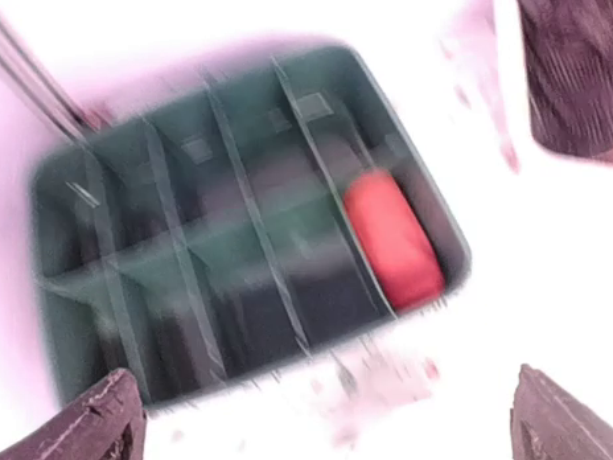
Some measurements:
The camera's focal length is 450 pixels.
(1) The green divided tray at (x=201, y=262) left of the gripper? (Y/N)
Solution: Y
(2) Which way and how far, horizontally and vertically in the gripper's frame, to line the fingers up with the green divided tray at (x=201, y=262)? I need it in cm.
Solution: 9.6 left, 11.9 down
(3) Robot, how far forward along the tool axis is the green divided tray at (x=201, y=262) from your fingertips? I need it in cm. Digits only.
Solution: 20.8
